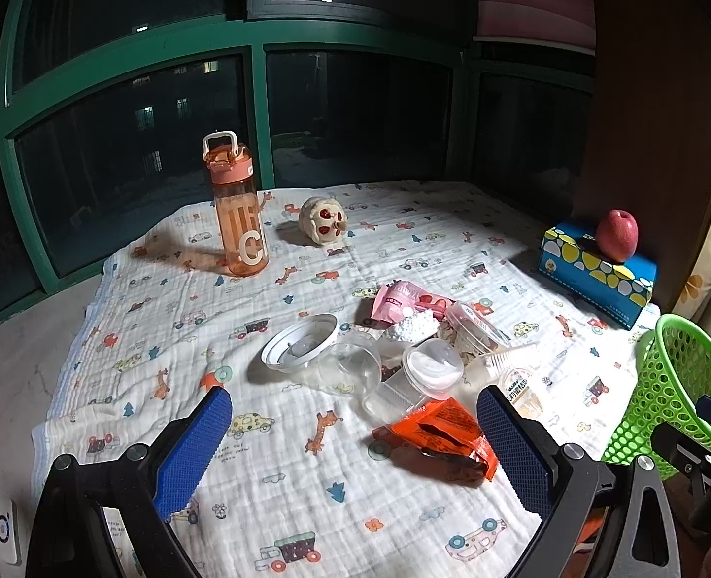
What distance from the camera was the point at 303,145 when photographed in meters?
0.661

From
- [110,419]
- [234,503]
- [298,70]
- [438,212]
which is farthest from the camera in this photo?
[438,212]

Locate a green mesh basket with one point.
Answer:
(673, 392)

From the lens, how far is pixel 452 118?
0.802m

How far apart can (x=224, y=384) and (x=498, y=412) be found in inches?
11.80

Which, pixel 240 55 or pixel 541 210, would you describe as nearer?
pixel 240 55

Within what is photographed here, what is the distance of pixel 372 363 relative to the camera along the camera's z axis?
336 millimetres

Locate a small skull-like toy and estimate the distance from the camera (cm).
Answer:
(323, 220), 52.4 cm

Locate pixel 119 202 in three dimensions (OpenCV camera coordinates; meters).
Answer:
(-0.523, -0.200, 0.506)

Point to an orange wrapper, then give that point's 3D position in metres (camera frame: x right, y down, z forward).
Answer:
(439, 437), at (0.072, 0.125, 0.230)

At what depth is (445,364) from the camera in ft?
0.960

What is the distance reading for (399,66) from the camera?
0.644m

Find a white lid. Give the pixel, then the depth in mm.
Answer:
(301, 343), 353 mm

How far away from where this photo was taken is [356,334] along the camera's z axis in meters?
0.369

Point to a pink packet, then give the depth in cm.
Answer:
(402, 299), 39.2 cm

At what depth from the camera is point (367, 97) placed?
0.663 metres

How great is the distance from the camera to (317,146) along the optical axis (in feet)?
2.230

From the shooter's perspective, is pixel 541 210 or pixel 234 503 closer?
pixel 234 503

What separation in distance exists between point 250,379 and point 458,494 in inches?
9.71

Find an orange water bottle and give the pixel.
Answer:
(237, 215)

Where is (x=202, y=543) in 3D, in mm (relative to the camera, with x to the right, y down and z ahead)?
(-129, 211, 162)

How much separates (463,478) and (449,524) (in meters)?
0.047

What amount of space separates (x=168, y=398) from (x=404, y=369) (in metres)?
0.267
